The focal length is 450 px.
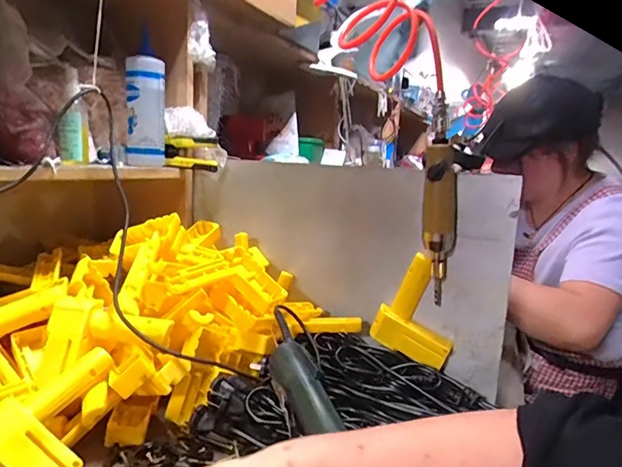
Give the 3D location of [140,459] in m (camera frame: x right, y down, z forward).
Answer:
(-0.177, 0.234, 0.466)

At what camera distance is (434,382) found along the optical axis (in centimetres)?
60.8

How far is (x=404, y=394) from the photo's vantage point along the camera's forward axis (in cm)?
59.2

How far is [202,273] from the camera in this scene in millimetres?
623

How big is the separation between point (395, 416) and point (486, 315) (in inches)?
7.45

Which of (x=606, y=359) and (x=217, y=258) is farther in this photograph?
(x=606, y=359)

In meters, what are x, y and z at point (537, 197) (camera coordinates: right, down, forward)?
(0.506, -0.081, 1.003)

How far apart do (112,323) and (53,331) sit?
0.066 meters

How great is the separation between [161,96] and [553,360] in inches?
38.54

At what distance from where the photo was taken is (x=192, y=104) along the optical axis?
0.805 metres

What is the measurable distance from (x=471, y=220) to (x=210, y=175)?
443 millimetres

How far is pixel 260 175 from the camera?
76.5 cm

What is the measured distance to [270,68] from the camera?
127.2cm

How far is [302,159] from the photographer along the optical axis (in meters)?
1.167

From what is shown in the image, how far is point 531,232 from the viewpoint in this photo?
3.507 feet

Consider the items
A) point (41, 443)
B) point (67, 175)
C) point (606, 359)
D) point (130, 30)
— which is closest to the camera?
point (41, 443)

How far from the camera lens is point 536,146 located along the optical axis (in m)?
0.989

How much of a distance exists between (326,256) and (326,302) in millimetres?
99

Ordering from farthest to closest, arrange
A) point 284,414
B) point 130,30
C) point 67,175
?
point 130,30 → point 67,175 → point 284,414

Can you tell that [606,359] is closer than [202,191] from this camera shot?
No

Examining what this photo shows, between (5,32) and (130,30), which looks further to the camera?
(130,30)

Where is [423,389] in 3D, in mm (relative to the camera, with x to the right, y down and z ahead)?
(151, 209, 603)

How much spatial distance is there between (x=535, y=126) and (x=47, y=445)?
111.2cm
